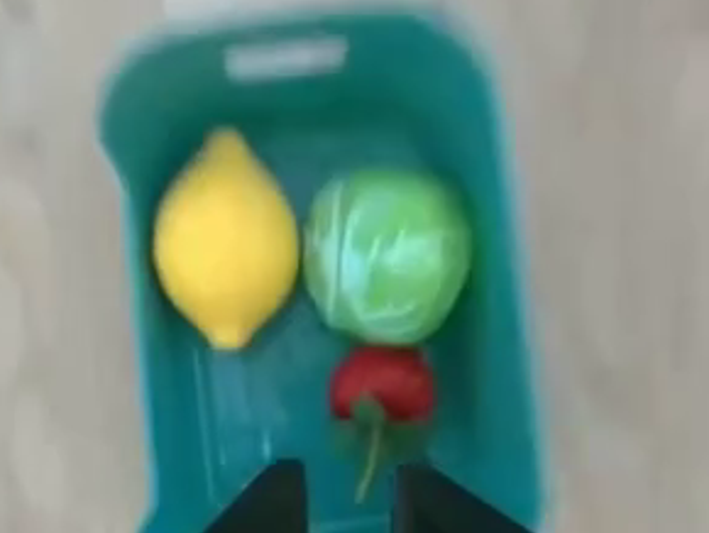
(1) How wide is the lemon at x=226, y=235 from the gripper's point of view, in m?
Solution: 0.042
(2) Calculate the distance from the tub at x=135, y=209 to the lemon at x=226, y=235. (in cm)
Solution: 2.9
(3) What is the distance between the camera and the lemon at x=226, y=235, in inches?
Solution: 7.8
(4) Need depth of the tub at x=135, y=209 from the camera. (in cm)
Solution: 21.0
